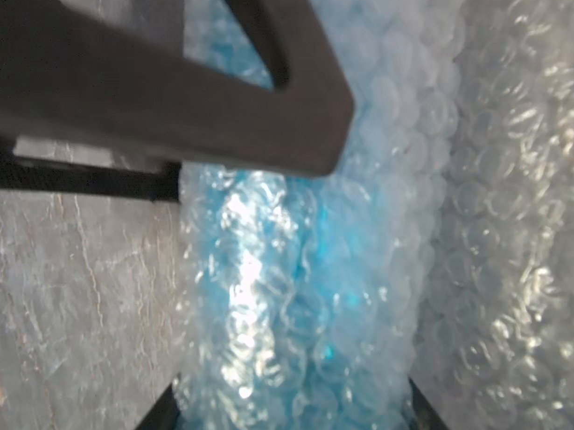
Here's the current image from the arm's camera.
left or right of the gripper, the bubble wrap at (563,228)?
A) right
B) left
A

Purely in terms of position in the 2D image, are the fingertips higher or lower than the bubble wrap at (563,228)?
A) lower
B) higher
A

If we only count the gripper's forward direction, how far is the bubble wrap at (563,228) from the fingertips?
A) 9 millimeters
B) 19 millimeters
B

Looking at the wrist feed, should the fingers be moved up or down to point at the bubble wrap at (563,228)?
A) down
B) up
B

